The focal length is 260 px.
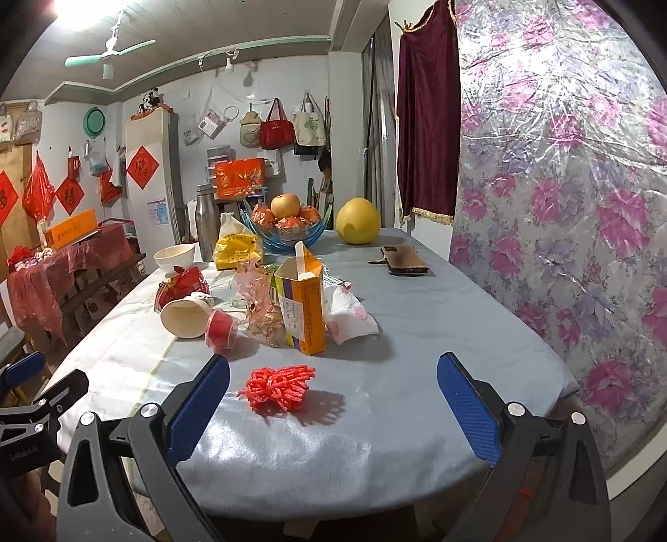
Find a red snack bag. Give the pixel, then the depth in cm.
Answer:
(183,285), 39.8 cm

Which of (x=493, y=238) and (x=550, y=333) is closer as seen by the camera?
(x=550, y=333)

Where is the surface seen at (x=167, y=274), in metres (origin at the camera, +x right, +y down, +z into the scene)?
(-0.435, -0.024, 0.565)

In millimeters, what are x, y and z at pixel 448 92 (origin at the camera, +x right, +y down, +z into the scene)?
(370, -625, 603)

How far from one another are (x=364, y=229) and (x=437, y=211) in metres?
0.466

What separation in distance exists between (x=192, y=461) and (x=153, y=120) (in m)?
2.789

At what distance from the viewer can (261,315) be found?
0.323 metres

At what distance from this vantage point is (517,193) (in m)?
0.474

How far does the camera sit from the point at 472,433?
7.2 cm

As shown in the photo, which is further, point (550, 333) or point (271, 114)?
point (271, 114)

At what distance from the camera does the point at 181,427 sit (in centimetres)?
6.3

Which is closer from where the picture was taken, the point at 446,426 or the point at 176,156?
the point at 446,426

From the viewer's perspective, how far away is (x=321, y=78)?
6.388 ft

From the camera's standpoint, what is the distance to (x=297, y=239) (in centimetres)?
65.1

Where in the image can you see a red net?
(277, 385)

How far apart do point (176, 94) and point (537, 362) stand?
10.779 ft

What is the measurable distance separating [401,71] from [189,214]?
1.985m

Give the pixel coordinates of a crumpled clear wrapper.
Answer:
(260, 300)

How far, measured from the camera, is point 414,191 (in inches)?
44.72

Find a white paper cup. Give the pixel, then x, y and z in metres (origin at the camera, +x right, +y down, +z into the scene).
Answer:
[185,314], at (-0.219, 0.046, 0.330)

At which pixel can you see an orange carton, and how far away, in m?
(306, 308), 0.284 m

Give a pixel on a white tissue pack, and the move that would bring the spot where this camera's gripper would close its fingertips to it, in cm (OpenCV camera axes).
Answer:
(348, 314), offset (1.6, 0.5, 21.2)

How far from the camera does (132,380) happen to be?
0.805 ft
